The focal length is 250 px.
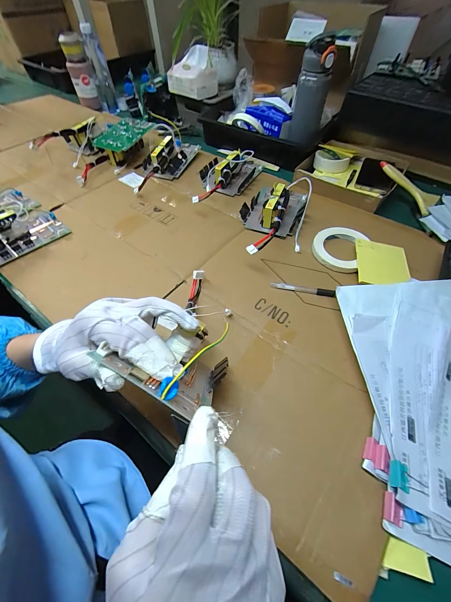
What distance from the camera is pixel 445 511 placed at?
0.248 meters

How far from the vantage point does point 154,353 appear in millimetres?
215

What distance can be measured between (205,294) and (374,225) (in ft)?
1.313

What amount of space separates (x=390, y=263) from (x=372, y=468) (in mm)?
348

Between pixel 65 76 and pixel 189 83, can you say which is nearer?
pixel 189 83

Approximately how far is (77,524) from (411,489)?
0.366 metres

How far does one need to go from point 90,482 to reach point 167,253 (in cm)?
38.1

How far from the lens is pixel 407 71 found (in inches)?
28.48

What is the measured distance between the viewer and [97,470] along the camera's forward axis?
1.167 feet

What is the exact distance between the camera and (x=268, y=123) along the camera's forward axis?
69.5cm

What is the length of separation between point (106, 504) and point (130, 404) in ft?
0.418

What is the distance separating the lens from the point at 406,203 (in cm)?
62.8

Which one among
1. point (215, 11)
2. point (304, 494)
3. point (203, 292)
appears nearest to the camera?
point (304, 494)

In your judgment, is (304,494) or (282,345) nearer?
(304,494)

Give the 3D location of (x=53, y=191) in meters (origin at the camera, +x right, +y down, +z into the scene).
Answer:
(-0.445, -0.284, 0.640)

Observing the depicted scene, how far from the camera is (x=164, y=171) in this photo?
0.677m

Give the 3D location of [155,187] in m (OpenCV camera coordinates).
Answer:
(-0.183, -0.296, 0.646)

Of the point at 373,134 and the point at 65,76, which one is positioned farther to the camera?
the point at 65,76

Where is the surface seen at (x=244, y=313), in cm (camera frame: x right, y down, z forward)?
(3.1, 2.1, 41.1)

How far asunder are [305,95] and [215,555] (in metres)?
0.842

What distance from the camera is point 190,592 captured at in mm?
106

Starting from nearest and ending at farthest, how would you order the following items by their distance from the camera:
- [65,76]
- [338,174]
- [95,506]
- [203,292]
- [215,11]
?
[95,506] < [203,292] < [338,174] < [215,11] < [65,76]

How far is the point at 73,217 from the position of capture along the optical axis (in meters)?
0.574
